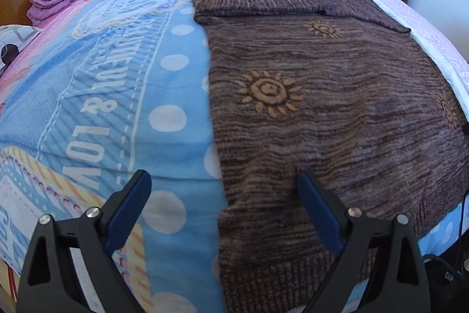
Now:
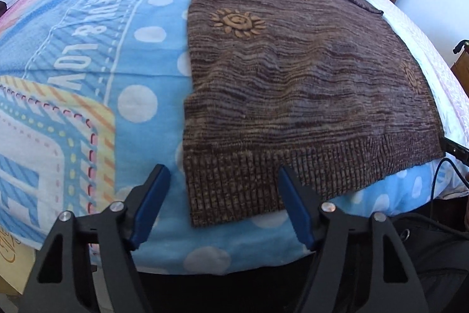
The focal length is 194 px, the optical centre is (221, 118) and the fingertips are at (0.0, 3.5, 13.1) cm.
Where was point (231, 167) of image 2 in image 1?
[268, 278]
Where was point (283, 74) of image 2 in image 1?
[325, 162]
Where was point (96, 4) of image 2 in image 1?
[104, 66]
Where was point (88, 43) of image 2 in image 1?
[99, 126]
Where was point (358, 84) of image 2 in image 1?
[402, 150]
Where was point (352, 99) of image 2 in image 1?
[395, 174]
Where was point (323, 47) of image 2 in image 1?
[367, 114]
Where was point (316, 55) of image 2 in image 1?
[361, 130]
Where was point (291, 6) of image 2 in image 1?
[324, 50]
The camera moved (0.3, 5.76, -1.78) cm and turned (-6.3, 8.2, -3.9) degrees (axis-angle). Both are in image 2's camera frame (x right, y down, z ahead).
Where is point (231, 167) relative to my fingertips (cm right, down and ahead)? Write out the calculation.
Same point in image 1: (268, 278)
Lens distortion: too large to triangulate
Depth ≈ 11.5 cm
Right of the camera = (x - centre x) · depth / focal length = (231 - 221) · 11.5 / 194 = 0.6 cm
Down from the camera = (y - centre y) · depth / focal length = (167 - 118) · 11.5 / 194 = 2.9 cm
From the fingertips = (right, down, depth) - fingertips = (0.6, 2.9, 11.5) - (0.0, 3.5, 13.1) = (0.6, -0.6, -1.6) cm
Would closing now pinch that exact spot? yes
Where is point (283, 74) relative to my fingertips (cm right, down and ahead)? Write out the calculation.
Same point in image 1: (325, 162)
Lens distortion: too large to triangulate
Depth ≈ 14.9 cm
Right of the camera ≈ 5.0 cm
Down from the camera ≈ -3.6 cm
From the fingertips = (right, down, depth) - fingertips = (5.0, -3.6, 14.9) - (0.0, 3.5, 13.1) = (5.0, -7.1, 1.8) cm
Would closing now pinch that exact spot? no
